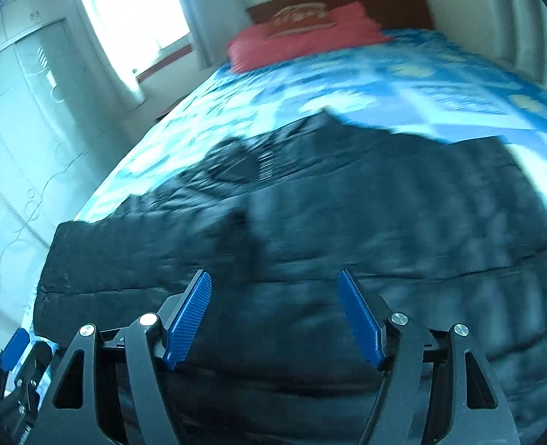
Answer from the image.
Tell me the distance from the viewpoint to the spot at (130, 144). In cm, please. about 195.6 cm
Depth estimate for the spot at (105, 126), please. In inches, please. about 65.0 in
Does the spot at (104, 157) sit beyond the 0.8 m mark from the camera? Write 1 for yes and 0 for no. 1
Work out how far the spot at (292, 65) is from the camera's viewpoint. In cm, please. about 70.3 cm
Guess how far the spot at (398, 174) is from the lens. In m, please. about 0.195 m
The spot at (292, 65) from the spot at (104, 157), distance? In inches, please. about 76.7 in
